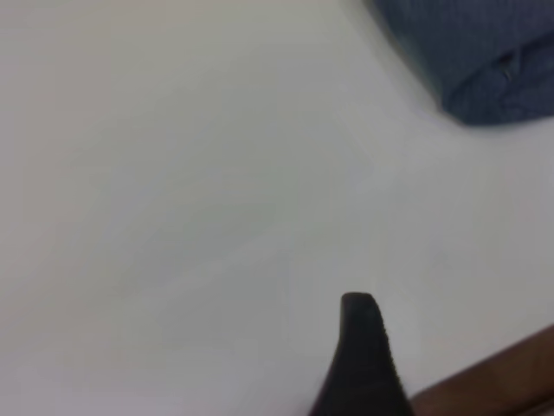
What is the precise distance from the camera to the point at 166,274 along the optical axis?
484 millimetres

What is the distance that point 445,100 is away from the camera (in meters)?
0.48

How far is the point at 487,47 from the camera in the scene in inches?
18.10

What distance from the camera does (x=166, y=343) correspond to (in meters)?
0.47

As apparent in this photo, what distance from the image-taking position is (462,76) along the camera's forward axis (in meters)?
0.46

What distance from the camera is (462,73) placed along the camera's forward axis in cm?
46.3

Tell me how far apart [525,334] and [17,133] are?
516 mm

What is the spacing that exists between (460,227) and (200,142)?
0.843 ft

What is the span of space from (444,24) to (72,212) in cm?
38.6

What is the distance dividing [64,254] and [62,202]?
5.3cm

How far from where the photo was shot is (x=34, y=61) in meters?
0.57

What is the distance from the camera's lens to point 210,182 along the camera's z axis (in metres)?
0.51

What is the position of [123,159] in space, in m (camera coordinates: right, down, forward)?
(-0.157, -0.054, 0.525)

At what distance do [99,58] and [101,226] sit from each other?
0.19 meters

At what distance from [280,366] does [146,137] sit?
10.12 inches

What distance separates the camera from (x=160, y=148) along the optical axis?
1.717ft

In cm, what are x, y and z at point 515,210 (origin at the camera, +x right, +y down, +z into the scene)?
(20.4, -0.3, 46.9)

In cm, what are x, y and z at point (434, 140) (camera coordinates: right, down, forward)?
(14.1, -6.8, 49.6)
